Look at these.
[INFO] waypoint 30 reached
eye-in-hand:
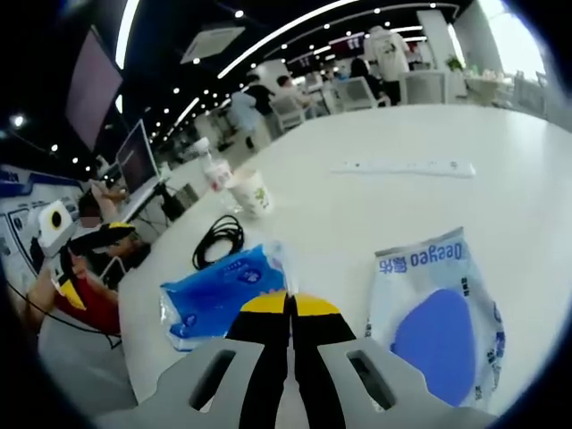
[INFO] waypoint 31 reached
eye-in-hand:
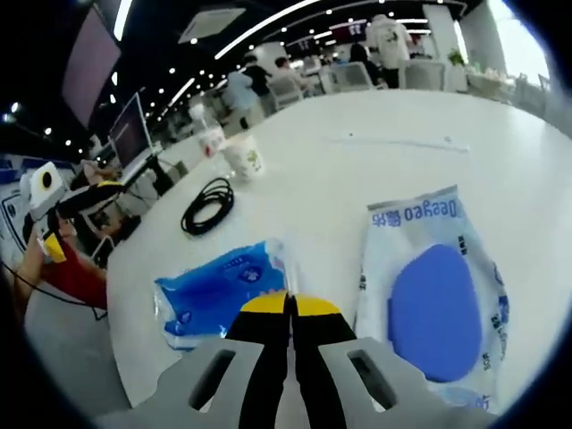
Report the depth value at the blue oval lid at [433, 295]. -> Approximately 3.6 inches
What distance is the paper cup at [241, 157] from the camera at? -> Approximately 12.0 inches
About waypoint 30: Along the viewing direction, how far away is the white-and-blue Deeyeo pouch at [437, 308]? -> Approximately 4.0 inches
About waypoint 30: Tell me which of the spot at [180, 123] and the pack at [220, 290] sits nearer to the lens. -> The pack at [220, 290]
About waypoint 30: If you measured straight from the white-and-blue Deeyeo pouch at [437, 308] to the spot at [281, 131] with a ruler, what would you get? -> Approximately 130.4 inches
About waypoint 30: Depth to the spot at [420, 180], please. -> Approximately 9.7 inches
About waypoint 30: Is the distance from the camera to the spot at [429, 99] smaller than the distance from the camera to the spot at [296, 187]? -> Nope
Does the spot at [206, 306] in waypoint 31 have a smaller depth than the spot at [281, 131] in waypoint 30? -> Yep
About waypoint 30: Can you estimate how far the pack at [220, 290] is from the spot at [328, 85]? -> Approximately 146.3 inches
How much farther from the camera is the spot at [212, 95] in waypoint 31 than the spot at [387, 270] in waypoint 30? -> 149.7 inches
